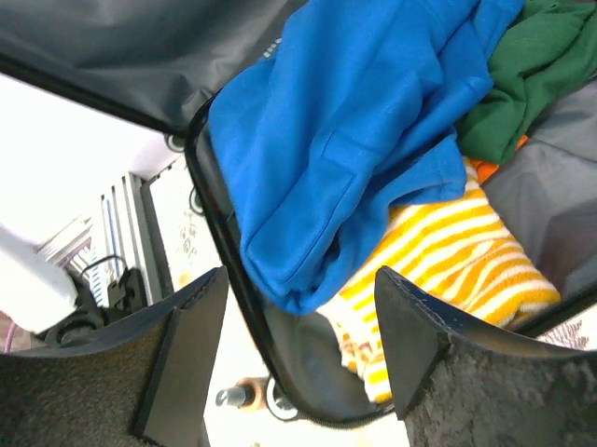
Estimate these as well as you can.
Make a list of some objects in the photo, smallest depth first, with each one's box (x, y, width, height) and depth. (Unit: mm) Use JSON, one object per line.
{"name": "blue cloth", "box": [209, 0, 314, 315], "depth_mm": 270}
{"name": "green cloth", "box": [456, 0, 141, 164], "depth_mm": 297}
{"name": "yellow striped cloth", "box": [319, 159, 242, 243], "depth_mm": 300}
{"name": "orange cloth", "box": [471, 135, 57, 49], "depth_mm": 329}
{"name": "black fabric bin", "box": [0, 0, 597, 427], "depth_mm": 474}

